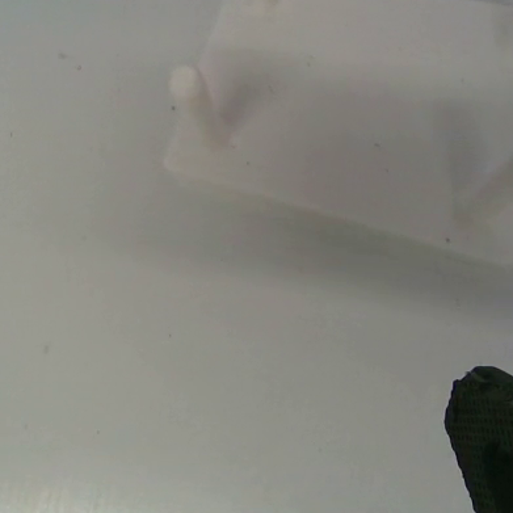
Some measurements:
What lateral offset do the fingertips have to make up to be aligned with the white peg plate at column 385, row 134, in millimeters?
=> right: 87 mm
How far must I push the gripper forward so the fingertips line up with the white peg plate at column 385, row 134, in millimeters?
=> approximately 164 mm
